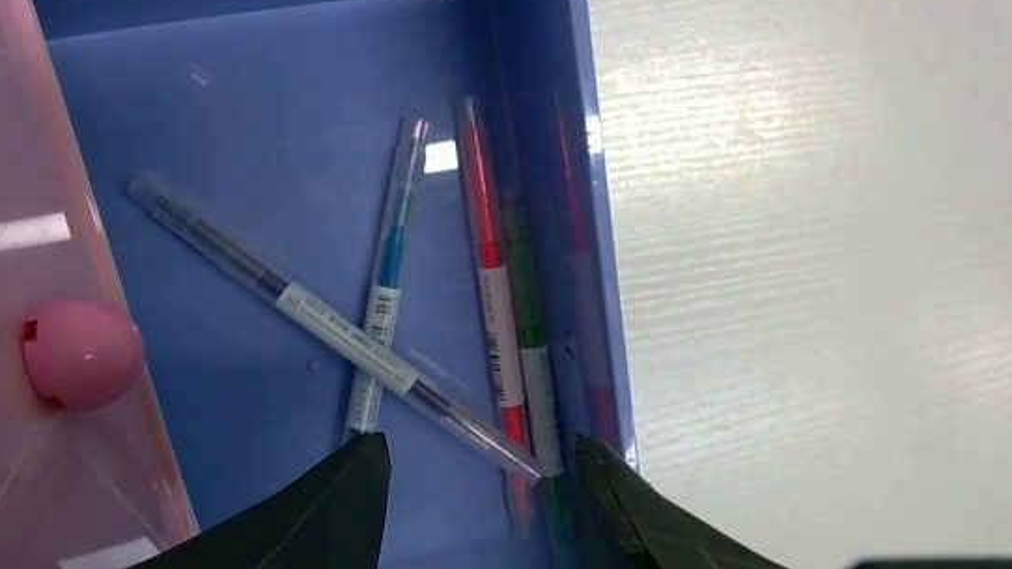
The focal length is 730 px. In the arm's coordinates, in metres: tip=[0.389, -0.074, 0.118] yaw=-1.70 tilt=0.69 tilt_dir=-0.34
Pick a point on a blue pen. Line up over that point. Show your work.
Blue pen: pixel (381, 312)
Where the gripper would land: (432, 357)
Gap right in the image ≈ -0.016 m
Gap up in the image ≈ 0.017 m
Image right, in the arm's axes = (cos(yaw), sin(yaw)) = (cos(-1.70), sin(-1.70)) = (-0.129, -0.992)
Image up, in the arm's axes = (-sin(yaw), cos(yaw)) = (0.992, -0.129)
Move = gap right × image right + gap up × image up = -0.016 × (-0.129, -0.992) + 0.017 × (0.992, -0.129) = (0.019, 0.014) m
Goal = tip + move = (0.389, -0.074) + (0.019, 0.014) = (0.408, -0.060) m
Distance to move = √(0.019² + 0.014²) = 0.024 m
Lined up already (within 0.02 m)? 0.024 ≥ 0.02, so no
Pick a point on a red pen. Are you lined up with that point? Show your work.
Red pen: pixel (482, 196)
Where the gripper would land: (432, 357)
Gap right in the image ≈ 0.017 m
Gap up in the image ≈ 0.054 m
Image right, in the arm's axes = (cos(yaw), sin(yaw)) = (cos(-1.70), sin(-1.70)) = (-0.129, -0.992)
Image up, in the arm's axes = (-sin(yaw), cos(yaw)) = (0.992, -0.129)
Move = gap right × image right + gap up × image up = 0.017 × (-0.129, -0.992) + 0.054 × (0.992, -0.129) = (0.051, -0.024) m
Goal = tip + move = (0.389, -0.074) + (0.051, -0.024) = (0.440, -0.098) m
Distance to move = √(0.051² + (-0.024)²) = 0.056 m
Lined up (within 0.02 m)? 0.056 ≥ 0.02, so no
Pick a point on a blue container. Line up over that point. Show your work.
Blue container: pixel (249, 62)
Where the gripper would land: (432, 357)
Gap right in the image ≈ -0.052 m
Gap up in the image ≈ 0.093 m
Image right, in the arm's axes = (cos(yaw), sin(yaw)) = (cos(-1.70), sin(-1.70)) = (-0.129, -0.992)
Image up, in the arm's axes = (-sin(yaw), cos(yaw)) = (0.992, -0.129)
Move = gap right × image right + gap up × image up = -0.052 × (-0.129, -0.992) + 0.093 × (0.992, -0.129) = (0.099, 0.040) m
Goal = tip + move = (0.389, -0.074) + (0.099, 0.040) = (0.488, -0.034) m
Distance to move = √(0.099² + 0.040²) = 0.107 m
Lined up already (within 0.02 m)? 0.107 ≥ 0.02, so no
